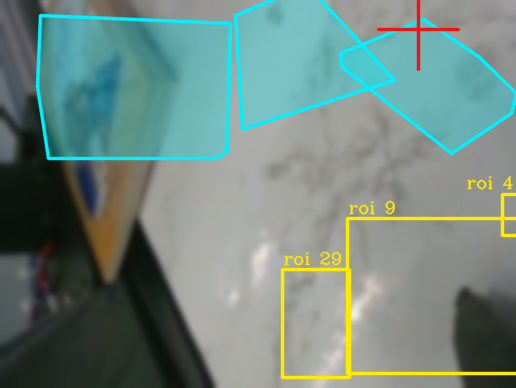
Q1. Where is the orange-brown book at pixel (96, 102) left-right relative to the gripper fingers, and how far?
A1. Left: 11 centimeters.

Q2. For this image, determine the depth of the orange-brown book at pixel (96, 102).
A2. 35 centimeters.

